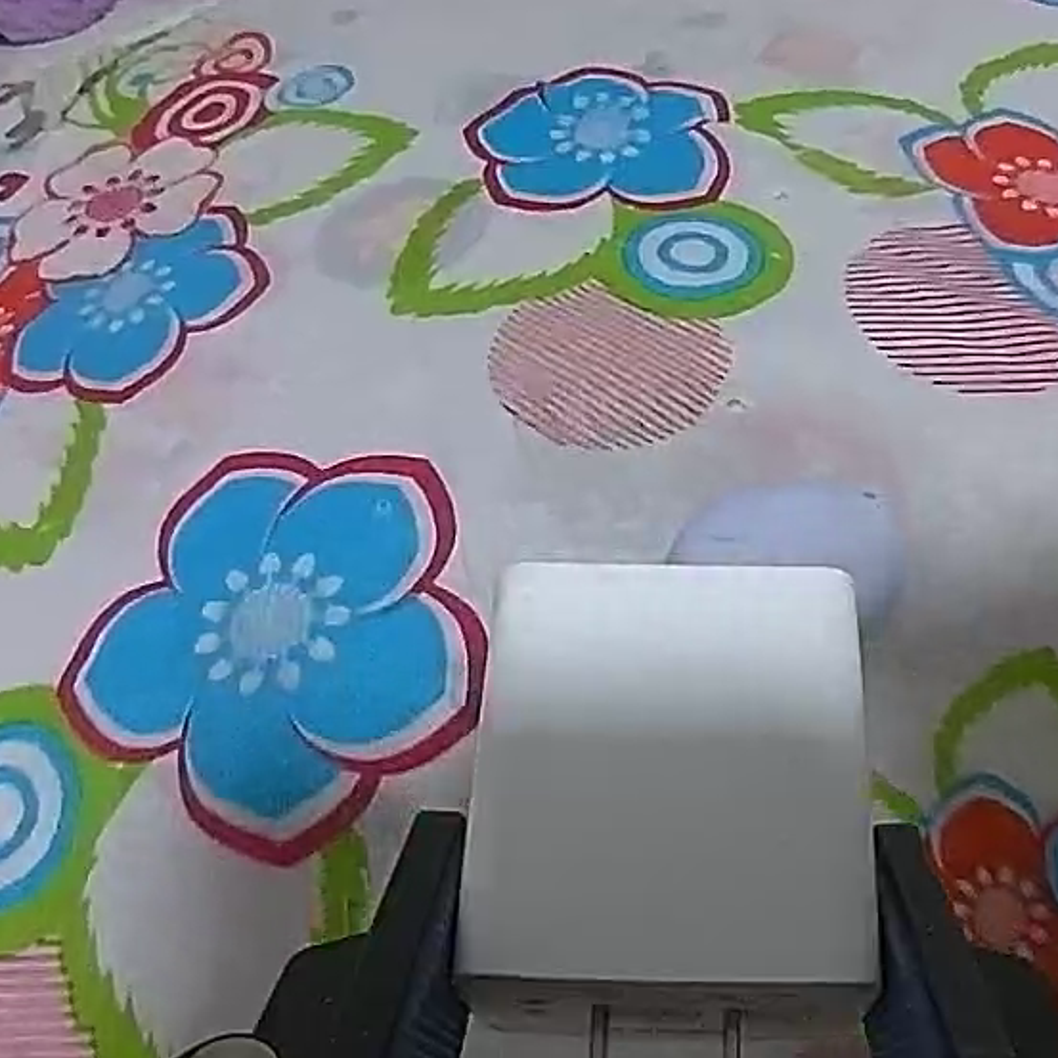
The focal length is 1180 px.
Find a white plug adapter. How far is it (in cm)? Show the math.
Pixel: (668, 739)
Endpoints: (463, 869), (875, 869)
Size in the image = 875 - 463 = 412 px
Actual size ~ 3.8 cm
Depth = focal length * actual size / size in the image = 1180 * 3.8 / 412 = 10.9 cm
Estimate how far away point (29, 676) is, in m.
0.211
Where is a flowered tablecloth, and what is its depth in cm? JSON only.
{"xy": [645, 280], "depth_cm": 27.9}
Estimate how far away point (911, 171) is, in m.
0.309
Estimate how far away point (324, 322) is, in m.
0.274
